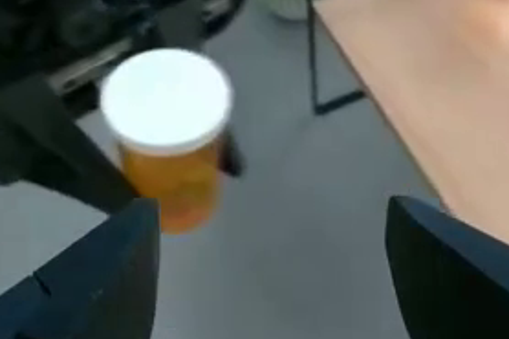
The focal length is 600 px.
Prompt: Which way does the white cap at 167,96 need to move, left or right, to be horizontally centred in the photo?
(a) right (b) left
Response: a

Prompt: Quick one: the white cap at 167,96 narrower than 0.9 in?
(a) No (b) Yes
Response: a

